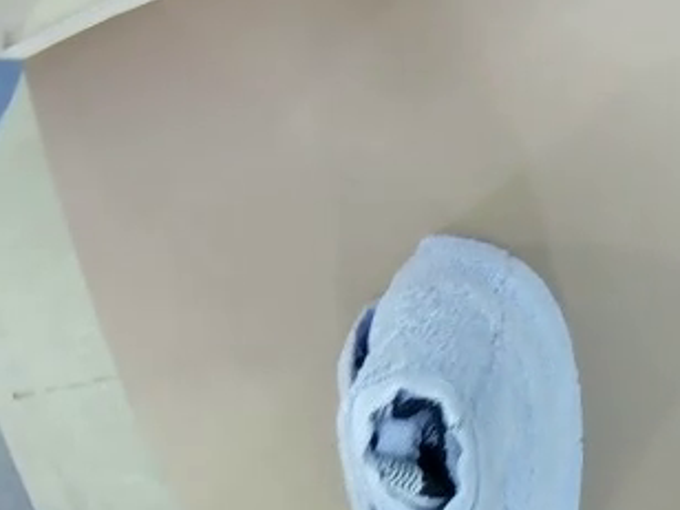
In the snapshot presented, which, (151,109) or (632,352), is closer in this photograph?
(632,352)

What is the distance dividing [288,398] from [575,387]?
5.26 inches

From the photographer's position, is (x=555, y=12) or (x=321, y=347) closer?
(x=555, y=12)

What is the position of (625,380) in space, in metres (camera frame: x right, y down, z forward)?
(0.121, 0.053, 0.322)

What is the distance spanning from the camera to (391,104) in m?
0.324

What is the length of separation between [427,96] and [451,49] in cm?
2.1

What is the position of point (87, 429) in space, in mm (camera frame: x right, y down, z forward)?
(-524, 341, 1558)

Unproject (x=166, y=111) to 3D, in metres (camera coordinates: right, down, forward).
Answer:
(-0.078, -0.065, 0.352)

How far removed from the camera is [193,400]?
38.6cm

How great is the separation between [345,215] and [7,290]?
1373mm

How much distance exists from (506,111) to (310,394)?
155 millimetres

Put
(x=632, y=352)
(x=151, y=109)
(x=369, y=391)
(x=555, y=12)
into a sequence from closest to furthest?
(x=369, y=391) < (x=555, y=12) < (x=632, y=352) < (x=151, y=109)

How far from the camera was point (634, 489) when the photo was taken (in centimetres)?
33.3

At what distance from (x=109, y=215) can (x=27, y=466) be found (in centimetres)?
148.9

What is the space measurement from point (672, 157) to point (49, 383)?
148.8cm

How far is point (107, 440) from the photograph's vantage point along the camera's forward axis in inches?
61.03

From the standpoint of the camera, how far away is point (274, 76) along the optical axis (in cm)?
33.4

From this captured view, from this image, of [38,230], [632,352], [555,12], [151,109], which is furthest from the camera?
[38,230]

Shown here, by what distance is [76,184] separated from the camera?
37.4cm

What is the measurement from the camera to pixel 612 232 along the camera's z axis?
12.20 inches

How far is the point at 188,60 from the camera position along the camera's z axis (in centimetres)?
34.3

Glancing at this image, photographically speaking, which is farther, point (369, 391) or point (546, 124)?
point (546, 124)

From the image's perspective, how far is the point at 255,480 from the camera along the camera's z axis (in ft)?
1.273
